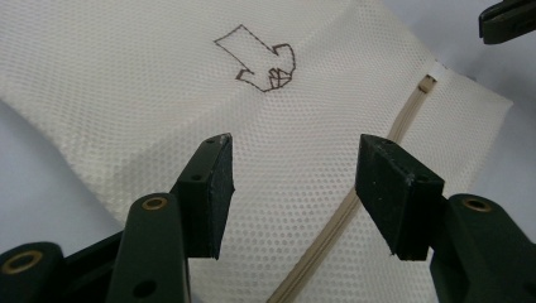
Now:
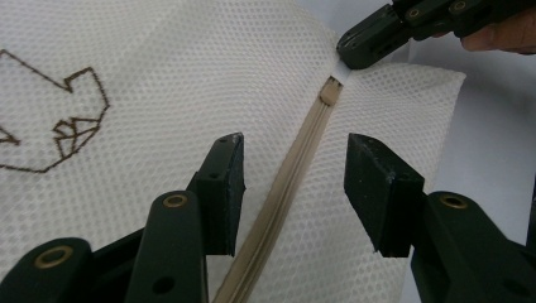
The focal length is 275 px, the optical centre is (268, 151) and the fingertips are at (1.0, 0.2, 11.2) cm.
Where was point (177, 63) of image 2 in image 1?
[334, 54]
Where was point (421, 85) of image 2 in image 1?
[485, 98]
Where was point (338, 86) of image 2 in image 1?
[433, 82]
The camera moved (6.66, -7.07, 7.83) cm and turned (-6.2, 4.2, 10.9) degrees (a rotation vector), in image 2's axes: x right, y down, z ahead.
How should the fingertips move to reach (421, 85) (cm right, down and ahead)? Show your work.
Same point in image 1: (485, 98)
Lens distortion: small
Without the rotation = (485, 98) rotated by (6.2, -4.2, -10.9) degrees = (445, 32)
Parallax in y = 32 - 85 = -53 px
Pixels from centre = 32 - 151 = -119 px
Depth = (focal length * move down - pixels from centre * move ahead) / parallax = (275 * (-7.07) - (-119) * 7.83) / (-53) = (-1944.25 - (-931.77)) / (-53) = -1012.48 / (-53) = 19.1 cm
Right of the camera = (x - centre x) * depth / focal length = (421 - 268) * 19.1 / 275 = 10.6 cm
Down from the camera = (y - centre y) * depth / focal length = (85 - 151) * 19.1 / 275 = -4.6 cm
Offset = (right, down, depth) - fingertips = (10.6, -4.6, 19.1) - (1.0, 0.2, 11.2) = (9.6, -4.8, 7.9) cm
Between the fingers? no
